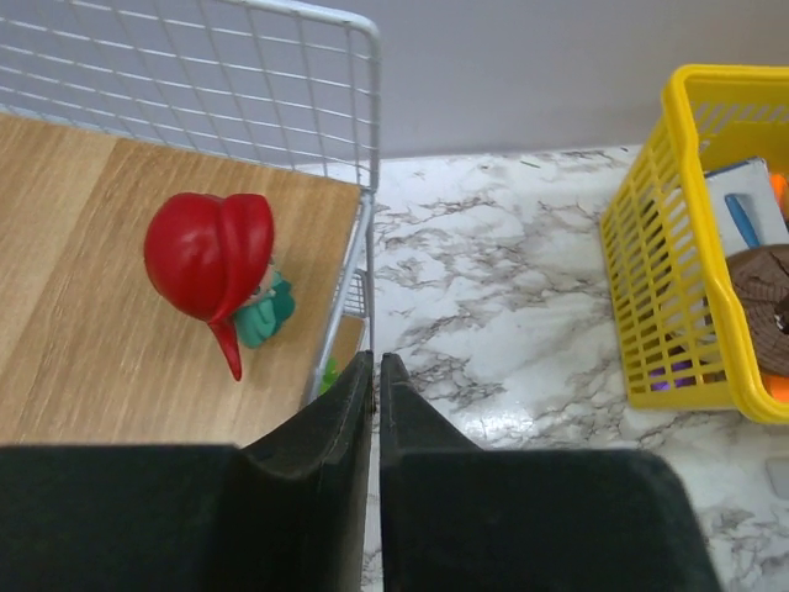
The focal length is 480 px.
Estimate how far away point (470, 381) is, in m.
0.577
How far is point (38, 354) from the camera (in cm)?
15.3
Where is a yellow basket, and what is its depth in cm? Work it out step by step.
Location: (678, 308)
Opposite edges: (695, 65), (695, 408)
Size in pixels = 408 - 65 = 343 px
Physical size ≈ 31.1 cm
Distance from the camera = focal length * physical size / size in pixels = 480 * 31.1 / 343 = 43.5 cm
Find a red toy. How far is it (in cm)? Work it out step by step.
Location: (210, 246)
Opposite edges: (153, 285), (261, 287)
Size in pixels = sqrt((261 - 153)^2 + (287 - 285)^2) = 108 px
Physical size ≈ 2.7 cm
Distance from the camera = focal length * physical size / size in pixels = 480 * 2.7 / 108 = 12.0 cm
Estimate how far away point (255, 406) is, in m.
0.151
